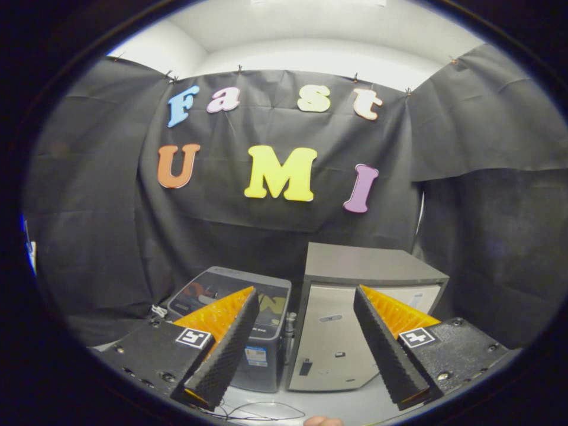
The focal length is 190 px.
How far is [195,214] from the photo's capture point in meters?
1.02

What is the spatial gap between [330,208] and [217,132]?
78.8 cm

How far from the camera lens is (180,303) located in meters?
0.55

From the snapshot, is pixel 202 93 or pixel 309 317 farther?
pixel 202 93

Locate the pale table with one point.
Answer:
[339, 405]

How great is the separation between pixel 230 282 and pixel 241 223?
37.2 centimetres

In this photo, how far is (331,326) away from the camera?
16.41 inches

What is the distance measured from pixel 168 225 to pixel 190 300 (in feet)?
2.11

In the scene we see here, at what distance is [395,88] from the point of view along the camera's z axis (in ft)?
2.71

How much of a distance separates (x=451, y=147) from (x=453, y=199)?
0.28 m

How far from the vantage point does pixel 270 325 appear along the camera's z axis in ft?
1.68

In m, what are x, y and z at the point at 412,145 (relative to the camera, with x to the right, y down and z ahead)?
(0.706, -0.456, 0.860)

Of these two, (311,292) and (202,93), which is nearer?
(311,292)

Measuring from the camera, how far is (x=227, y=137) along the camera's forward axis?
965mm

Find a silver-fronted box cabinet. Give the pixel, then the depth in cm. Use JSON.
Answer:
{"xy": [351, 319], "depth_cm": 40.8}

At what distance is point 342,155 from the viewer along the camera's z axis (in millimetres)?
886

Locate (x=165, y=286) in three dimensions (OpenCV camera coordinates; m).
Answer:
(-0.875, 0.581, 1.108)

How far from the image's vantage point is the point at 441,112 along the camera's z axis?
570 mm

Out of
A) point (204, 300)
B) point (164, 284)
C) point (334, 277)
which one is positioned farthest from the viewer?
point (164, 284)
